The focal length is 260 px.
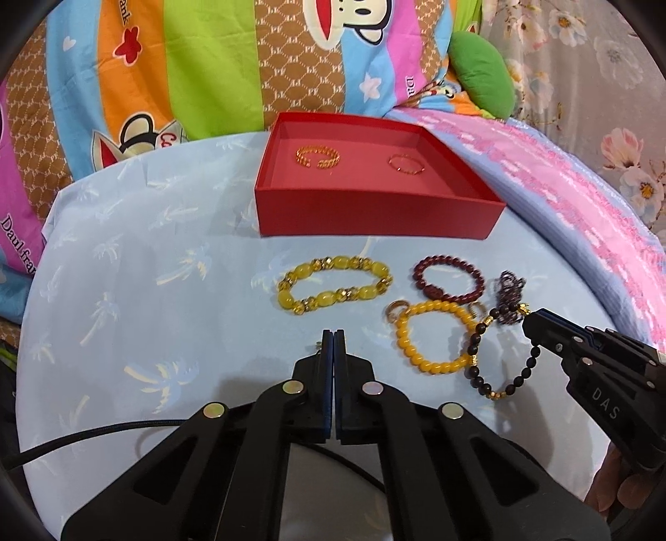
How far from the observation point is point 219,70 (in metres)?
0.261

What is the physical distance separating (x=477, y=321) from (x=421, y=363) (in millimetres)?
68

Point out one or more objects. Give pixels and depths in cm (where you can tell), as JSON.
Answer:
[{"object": "yellow-green bead bracelet", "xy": [333, 287]}, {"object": "purple bead string", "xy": [510, 300]}, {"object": "dark red bead bracelet", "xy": [450, 279]}, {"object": "light blue palm-print cloth", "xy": [146, 291], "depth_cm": 17.0}, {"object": "colourful cartoon quilt", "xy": [167, 83], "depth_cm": 23.6}, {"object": "orange bead bracelet", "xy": [433, 337]}]

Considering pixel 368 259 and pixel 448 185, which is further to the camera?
pixel 448 185

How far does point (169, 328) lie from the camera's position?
0.504 ft

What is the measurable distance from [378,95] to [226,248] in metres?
0.412

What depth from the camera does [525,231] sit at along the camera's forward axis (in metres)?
0.279

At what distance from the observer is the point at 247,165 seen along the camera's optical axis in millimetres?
307

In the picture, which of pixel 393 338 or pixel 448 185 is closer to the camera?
pixel 393 338

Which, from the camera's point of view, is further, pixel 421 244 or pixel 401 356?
pixel 421 244

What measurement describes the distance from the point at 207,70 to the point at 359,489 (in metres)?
0.477

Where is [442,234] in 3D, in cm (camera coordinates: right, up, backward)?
(10.9, 3.6, -23.8)

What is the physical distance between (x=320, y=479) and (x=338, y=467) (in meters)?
0.012

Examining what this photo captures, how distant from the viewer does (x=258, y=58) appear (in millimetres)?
275

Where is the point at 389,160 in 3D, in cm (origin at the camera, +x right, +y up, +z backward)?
(8.3, 16.2, -34.8)

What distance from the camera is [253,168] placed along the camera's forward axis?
0.992 ft

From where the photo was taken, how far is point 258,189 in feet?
0.593

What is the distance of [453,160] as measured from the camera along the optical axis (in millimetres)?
297
